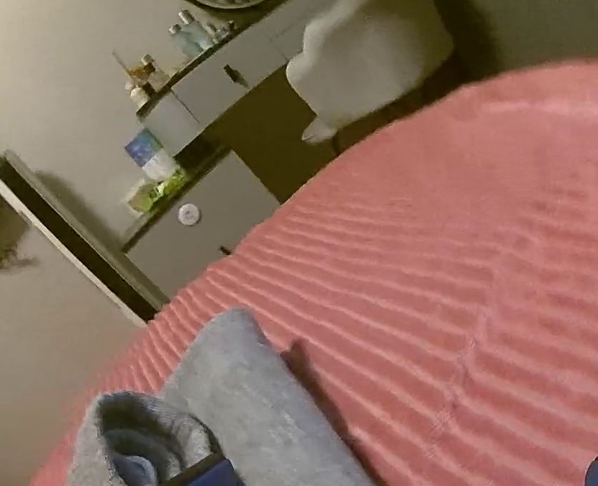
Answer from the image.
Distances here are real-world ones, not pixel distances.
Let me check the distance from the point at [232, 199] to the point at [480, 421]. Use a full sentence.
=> The 3D distance between the point at [232, 199] and the point at [480, 421] comes to 1317 millimetres.
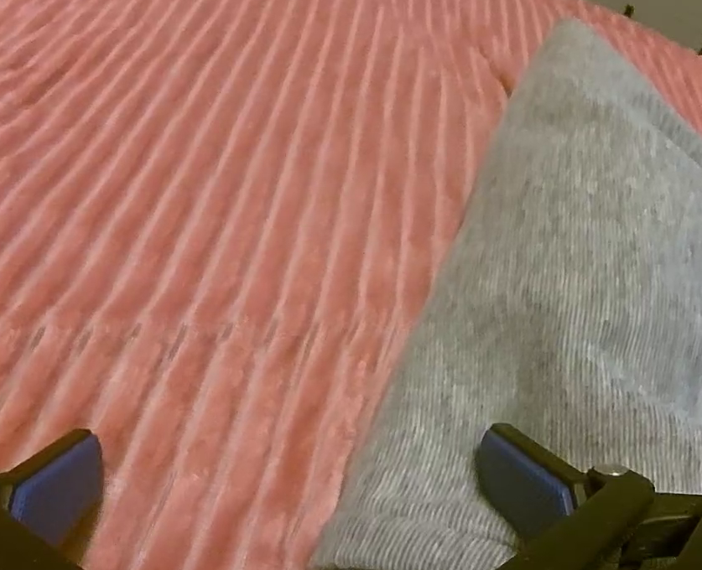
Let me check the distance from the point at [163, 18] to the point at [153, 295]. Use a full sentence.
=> The 3D distance between the point at [163, 18] and the point at [153, 295] comes to 194 millimetres.
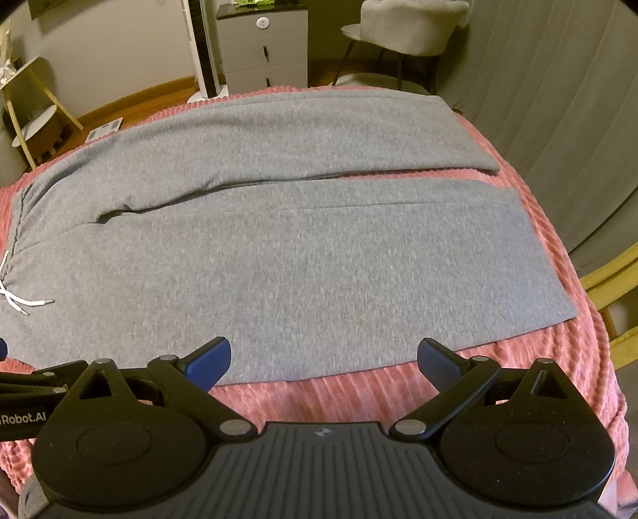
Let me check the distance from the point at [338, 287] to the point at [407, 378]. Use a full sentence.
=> The 3D distance between the point at [338, 287] and the point at [407, 378] comes to 105 millimetres.
